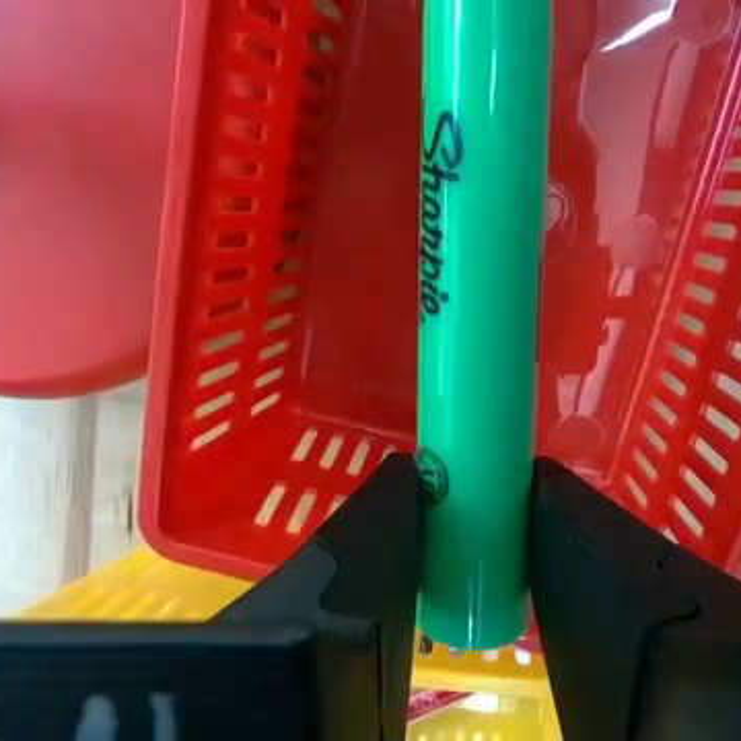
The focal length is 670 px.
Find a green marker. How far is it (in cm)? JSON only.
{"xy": [482, 268], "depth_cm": 8.2}
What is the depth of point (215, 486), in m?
0.139
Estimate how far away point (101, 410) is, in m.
0.187
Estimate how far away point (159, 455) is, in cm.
12.3
